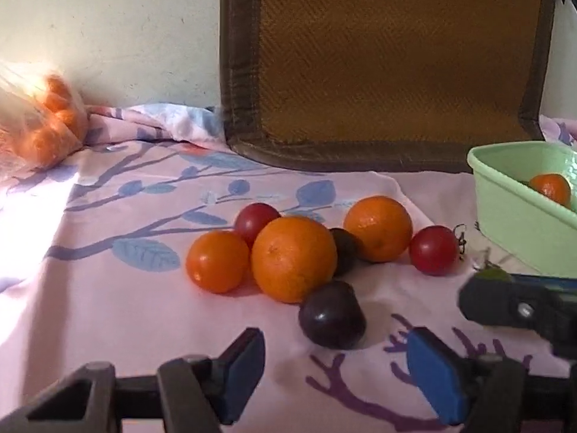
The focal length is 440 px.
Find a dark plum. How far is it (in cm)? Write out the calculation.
Pixel: (331, 314)
Endpoints: (318, 288), (344, 349)
Span in pixels = √((344 − 318)² + (349 − 288)²) = 66 px
True span ≈ 2.8 cm
Distance = focal length × true span ÷ span in pixels = 440 × 2.8 ÷ 66 = 18.7 cm
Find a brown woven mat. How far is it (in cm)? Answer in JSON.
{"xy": [385, 4], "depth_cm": 38.8}
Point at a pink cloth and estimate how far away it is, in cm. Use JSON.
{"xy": [35, 300], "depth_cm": 16.3}
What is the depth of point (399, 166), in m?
0.395
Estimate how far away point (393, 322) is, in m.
0.208
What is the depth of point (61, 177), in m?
0.269
